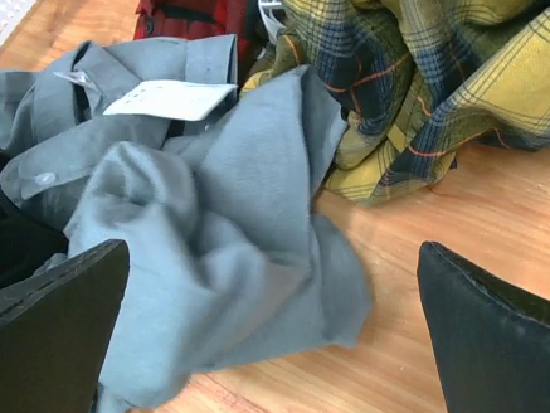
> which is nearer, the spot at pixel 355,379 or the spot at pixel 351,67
the spot at pixel 351,67
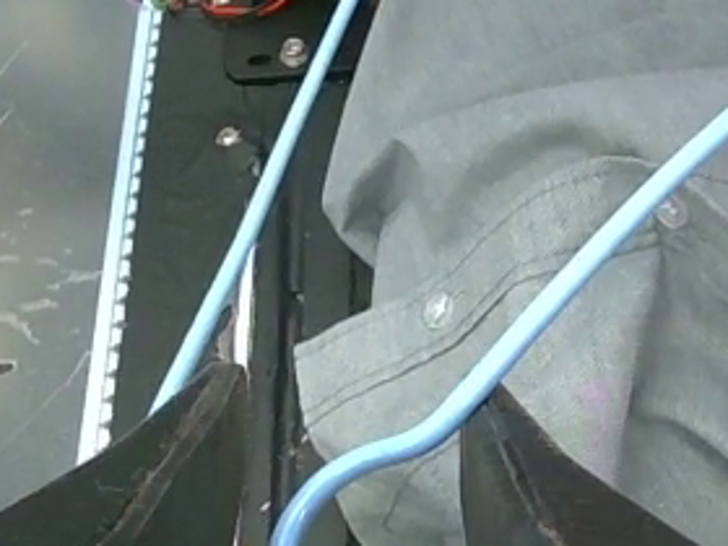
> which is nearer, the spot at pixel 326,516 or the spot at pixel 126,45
the spot at pixel 326,516
